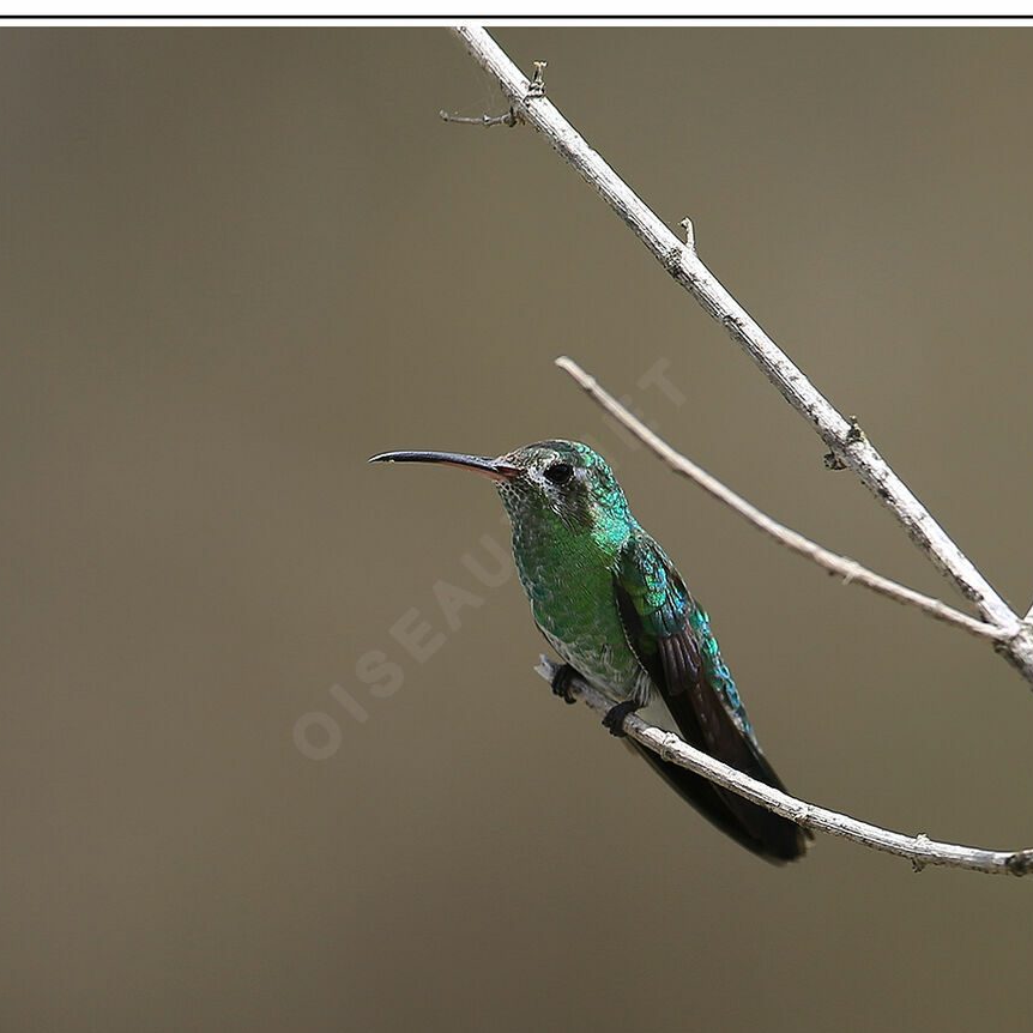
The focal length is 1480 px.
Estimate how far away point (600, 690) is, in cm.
23.8
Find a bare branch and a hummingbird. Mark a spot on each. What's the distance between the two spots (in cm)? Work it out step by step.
Bare branch: at (773, 366), depth ≈ 17.2 cm
Hummingbird: at (629, 623), depth ≈ 22.3 cm
Gap across the image ≈ 3.4 cm
Depth gap = 22.3 − 17.2 = 5.1 cm
Straight-line distance = √(gap across the image² + depth gap²) = √(3.4² + 5.1²) = 6.1 cm
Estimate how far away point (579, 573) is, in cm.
22.3
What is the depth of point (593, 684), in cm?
23.8
